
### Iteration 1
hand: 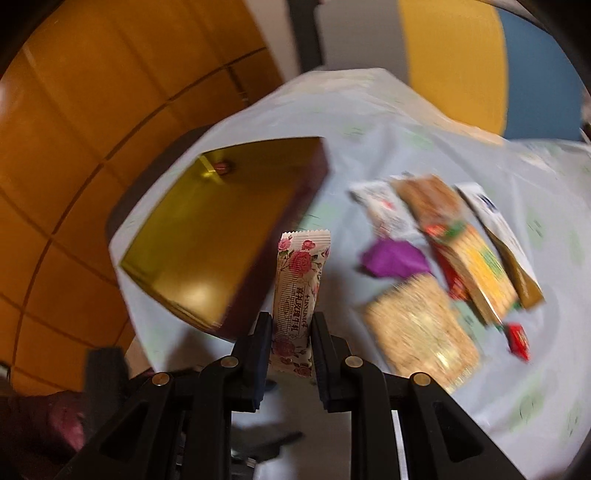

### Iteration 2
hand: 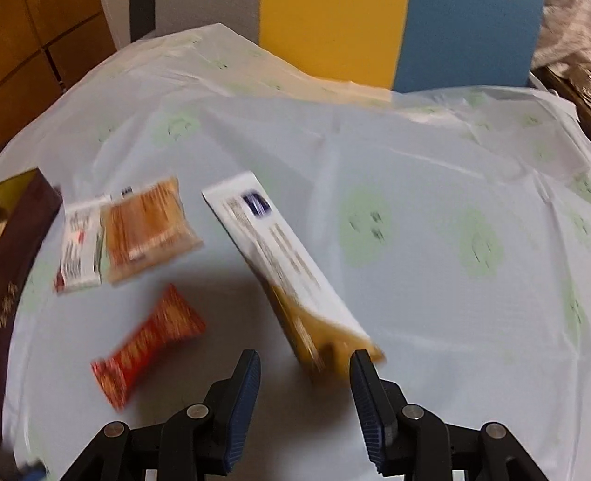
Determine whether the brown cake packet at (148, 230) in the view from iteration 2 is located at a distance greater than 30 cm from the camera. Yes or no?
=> no
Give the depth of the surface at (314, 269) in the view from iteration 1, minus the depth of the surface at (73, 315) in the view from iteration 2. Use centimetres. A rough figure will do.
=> -6
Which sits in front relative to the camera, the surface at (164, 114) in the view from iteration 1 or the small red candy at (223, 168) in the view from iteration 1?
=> small red candy at (223, 168) in the view from iteration 1
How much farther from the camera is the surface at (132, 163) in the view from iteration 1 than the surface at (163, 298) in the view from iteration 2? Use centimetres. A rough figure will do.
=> 57
